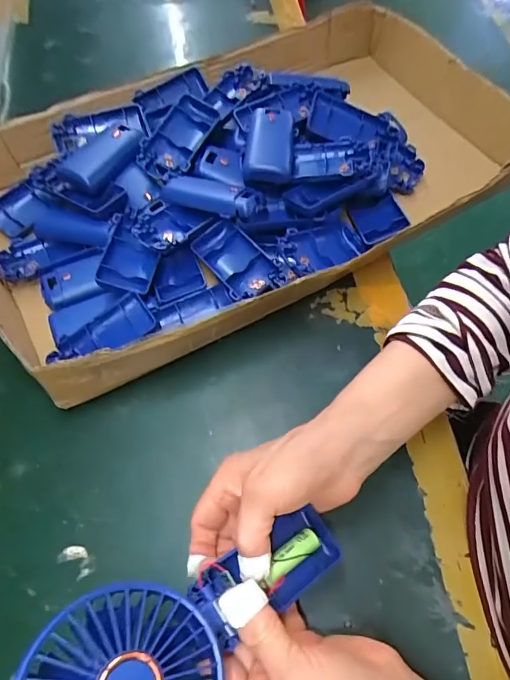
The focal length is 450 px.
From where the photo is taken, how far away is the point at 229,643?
226 millimetres

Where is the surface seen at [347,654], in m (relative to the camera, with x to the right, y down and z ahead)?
(0.046, 0.157, 0.207)

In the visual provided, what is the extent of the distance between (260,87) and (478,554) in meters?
0.503

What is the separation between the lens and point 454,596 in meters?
0.280

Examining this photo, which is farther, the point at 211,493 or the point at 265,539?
the point at 211,493

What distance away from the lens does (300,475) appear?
0.243 m

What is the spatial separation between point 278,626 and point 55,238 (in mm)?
403

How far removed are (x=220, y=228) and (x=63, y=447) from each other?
23.2 cm

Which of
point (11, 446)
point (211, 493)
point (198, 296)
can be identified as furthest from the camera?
point (198, 296)

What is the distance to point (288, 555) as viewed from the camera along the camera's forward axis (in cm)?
25.8

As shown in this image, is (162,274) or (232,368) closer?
(232,368)

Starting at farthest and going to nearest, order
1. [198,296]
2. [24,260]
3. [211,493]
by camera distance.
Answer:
1. [24,260]
2. [198,296]
3. [211,493]

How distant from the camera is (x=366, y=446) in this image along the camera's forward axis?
0.863ft

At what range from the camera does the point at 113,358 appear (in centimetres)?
34.0

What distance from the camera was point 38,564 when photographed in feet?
1.039

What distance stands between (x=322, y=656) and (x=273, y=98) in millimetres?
498

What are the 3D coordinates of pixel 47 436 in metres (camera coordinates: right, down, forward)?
(-0.164, 0.078, 0.368)

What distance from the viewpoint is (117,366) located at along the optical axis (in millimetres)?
351

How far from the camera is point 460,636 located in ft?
0.878

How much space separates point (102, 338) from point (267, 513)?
0.754 feet

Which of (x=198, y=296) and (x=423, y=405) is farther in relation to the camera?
(x=198, y=296)

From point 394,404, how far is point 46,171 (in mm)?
430

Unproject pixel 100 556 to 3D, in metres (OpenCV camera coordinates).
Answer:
(-0.110, 0.155, 0.317)
